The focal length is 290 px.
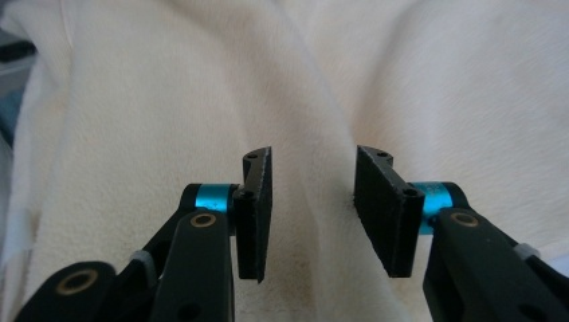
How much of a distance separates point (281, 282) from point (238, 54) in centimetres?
13.5

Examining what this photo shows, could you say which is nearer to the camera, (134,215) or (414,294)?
(414,294)

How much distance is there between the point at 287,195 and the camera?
0.467 feet

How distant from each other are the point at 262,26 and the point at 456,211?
0.507ft

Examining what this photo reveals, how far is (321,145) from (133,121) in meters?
0.116

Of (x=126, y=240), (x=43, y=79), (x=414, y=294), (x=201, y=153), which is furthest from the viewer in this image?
(x=43, y=79)

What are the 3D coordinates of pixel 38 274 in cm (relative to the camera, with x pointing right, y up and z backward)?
(-10.4, -4.8, -12.3)

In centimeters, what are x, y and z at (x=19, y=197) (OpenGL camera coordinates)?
(-15.3, -2.2, -16.7)

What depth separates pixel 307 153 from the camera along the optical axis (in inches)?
5.45

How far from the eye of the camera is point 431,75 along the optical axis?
0.185 meters

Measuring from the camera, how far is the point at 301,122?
148 millimetres

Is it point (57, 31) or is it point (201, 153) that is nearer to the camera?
point (201, 153)

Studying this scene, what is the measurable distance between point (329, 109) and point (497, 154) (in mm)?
95

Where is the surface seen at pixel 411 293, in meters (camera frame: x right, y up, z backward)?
(0.046, -0.048, -0.104)

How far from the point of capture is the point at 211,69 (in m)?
0.185

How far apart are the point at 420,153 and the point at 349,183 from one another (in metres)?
0.058

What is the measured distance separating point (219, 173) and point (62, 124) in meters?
0.115

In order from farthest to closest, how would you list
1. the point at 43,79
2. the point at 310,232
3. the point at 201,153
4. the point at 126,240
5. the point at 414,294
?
the point at 43,79, the point at 201,153, the point at 126,240, the point at 310,232, the point at 414,294

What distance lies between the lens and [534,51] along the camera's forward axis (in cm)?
18.8

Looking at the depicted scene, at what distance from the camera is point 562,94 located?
0.561 ft

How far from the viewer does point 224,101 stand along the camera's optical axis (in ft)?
0.580

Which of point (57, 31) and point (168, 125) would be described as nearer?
point (168, 125)

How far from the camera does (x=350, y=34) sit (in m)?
0.210
